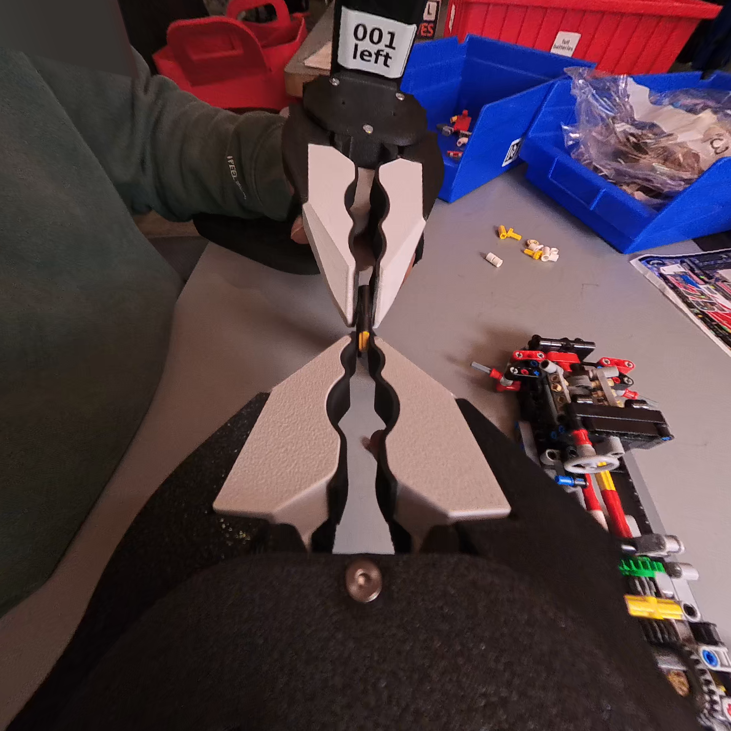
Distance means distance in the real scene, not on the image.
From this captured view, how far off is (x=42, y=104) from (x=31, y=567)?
0.274 m

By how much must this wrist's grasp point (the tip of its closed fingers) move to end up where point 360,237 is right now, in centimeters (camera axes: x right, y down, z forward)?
(-0.4, -7.3, 5.7)

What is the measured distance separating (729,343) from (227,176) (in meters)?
0.481

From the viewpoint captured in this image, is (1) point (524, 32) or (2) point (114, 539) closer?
(2) point (114, 539)

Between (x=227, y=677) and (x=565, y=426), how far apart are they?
19.1 centimetres

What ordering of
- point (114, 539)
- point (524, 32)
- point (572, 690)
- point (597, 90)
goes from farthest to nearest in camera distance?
point (524, 32) > point (597, 90) > point (114, 539) > point (572, 690)

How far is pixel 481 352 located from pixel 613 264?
21.3 centimetres

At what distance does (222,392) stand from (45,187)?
0.528ft

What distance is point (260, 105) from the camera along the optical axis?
0.688 metres

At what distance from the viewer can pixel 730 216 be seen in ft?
1.140

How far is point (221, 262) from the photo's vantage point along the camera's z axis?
309 millimetres

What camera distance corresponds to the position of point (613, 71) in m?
0.559

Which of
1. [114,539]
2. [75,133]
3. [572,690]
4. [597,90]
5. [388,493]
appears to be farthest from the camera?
[597,90]

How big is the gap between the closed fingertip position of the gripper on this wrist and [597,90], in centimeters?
47.1

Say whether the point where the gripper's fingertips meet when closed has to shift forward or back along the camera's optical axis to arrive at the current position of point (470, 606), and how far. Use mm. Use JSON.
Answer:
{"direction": "back", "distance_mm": 106}

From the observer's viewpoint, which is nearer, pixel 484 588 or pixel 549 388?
pixel 484 588

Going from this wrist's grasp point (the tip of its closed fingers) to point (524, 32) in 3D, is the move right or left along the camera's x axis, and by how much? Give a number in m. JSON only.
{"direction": "right", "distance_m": 0.273}

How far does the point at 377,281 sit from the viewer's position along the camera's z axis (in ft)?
0.469

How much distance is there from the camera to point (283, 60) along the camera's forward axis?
64.7cm

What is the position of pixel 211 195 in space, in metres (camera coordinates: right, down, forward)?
(-0.150, -0.166, 0.299)

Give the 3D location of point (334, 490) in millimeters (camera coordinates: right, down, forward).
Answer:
(-7, 29, 71)

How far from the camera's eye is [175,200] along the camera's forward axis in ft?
1.025

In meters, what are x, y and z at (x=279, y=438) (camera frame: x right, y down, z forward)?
(-0.022, 0.019, 0.080)

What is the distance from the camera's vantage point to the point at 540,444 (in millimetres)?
204

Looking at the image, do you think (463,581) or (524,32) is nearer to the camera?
(463,581)

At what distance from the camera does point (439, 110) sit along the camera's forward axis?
530mm

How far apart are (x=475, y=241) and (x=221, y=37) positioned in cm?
68.2
